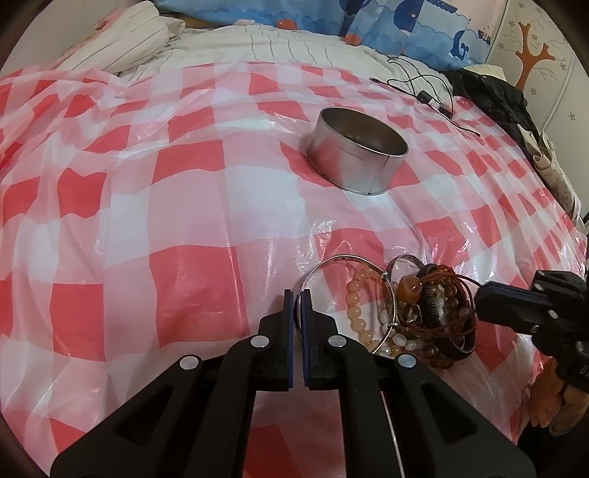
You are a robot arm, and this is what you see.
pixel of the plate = no plate visible
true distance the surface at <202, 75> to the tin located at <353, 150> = 29.4 cm
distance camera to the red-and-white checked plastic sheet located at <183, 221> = 12.7 cm
